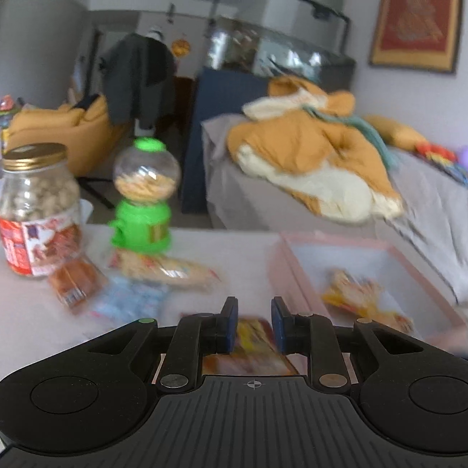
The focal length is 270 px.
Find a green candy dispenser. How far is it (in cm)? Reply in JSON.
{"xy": [143, 201], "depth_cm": 31.4}
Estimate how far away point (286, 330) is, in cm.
9.9
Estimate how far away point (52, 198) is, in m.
0.229
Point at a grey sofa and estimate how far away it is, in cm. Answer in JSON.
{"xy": [450, 215], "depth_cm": 76.9}
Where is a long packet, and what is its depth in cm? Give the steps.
Location: (162, 270)
Opposite edges: (162, 284), (167, 256)
Size in pixels = sqrt((167 - 162)^2 + (284 - 256)^2) = 28 px
Actual size: about 3.1 cm
Depth = focal length * actual size / size in pixels = 270 * 3.1 / 28 = 29.9 cm
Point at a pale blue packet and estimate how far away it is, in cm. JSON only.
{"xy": [126, 298], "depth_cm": 24.6}
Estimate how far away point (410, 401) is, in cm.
4.7
